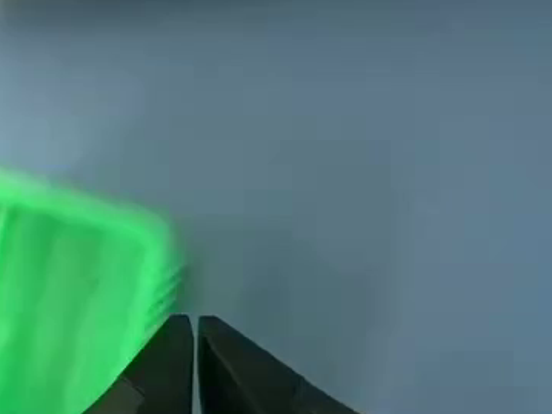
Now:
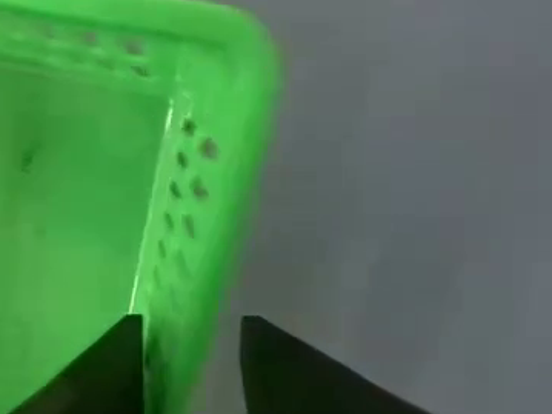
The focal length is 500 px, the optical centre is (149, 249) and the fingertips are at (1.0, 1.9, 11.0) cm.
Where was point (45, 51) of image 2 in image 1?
[95, 231]
